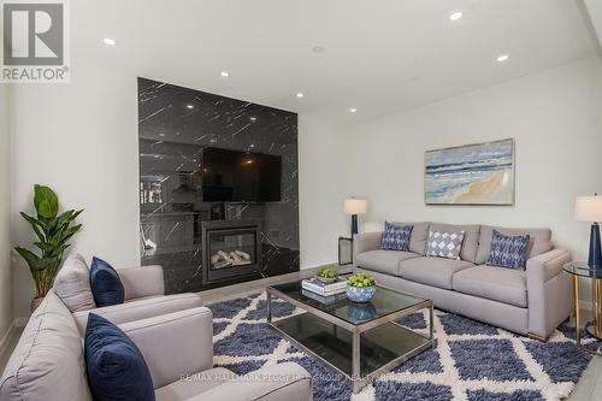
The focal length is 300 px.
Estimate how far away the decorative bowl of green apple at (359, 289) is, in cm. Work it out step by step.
Edge pixels: (360, 272), (360, 302)
Physical size ≈ 24.8 cm
Size in the image = 302 − 272 = 30 px
Distance from the camera = focal length × physical size ÷ size in the image = 300 × 24.8 ÷ 30 = 248.0 cm
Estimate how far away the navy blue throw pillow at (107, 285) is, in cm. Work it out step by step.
Edge pixels: (95, 256), (104, 306)
Physical size ≈ 33.9 cm
Size in the image = √((104 − 95)² + (306 − 256)²) = 51 px
Distance from the camera = focal length × physical size ÷ size in the image = 300 × 33.9 ÷ 51 = 199.4 cm
